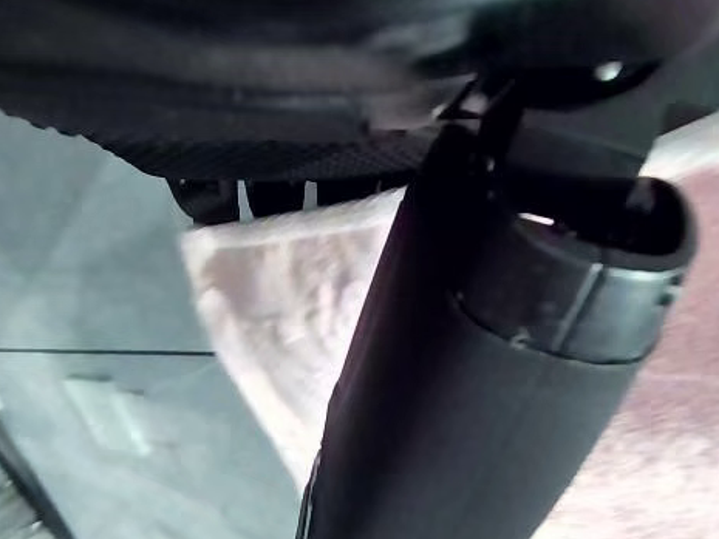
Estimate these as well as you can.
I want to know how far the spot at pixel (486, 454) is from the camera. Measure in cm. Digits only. 6
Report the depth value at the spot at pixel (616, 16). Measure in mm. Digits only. 39
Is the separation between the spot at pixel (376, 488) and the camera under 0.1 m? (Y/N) Y
